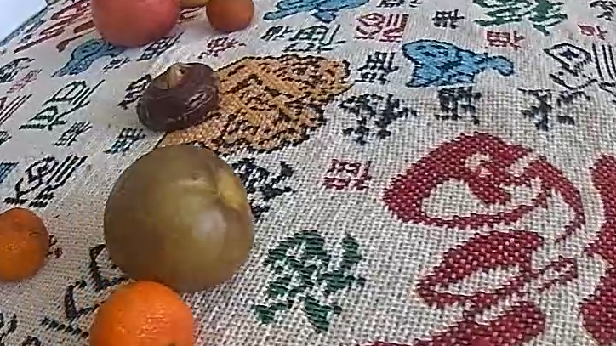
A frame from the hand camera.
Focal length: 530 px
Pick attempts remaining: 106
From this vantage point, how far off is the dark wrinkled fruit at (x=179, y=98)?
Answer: 24.0 cm
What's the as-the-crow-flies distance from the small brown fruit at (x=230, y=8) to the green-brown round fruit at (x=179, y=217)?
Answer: 21.5 cm
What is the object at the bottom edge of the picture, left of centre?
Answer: It is a small, round orange citrus fruit.
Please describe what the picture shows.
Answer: The picture shows several round fruits of various colours resting on a woven cloth decorated with colourful patterns and characters.
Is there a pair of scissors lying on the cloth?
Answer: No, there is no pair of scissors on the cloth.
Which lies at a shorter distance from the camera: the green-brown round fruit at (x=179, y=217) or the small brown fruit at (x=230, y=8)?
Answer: the green-brown round fruit
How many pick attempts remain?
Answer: There are 106 pick attempts remaining.
